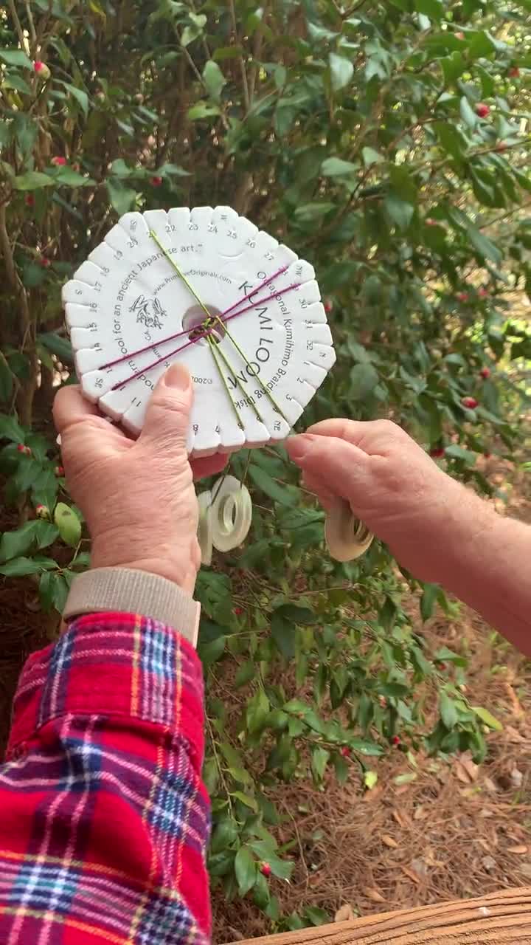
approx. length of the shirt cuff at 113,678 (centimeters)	9.8
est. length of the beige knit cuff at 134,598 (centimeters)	7.5
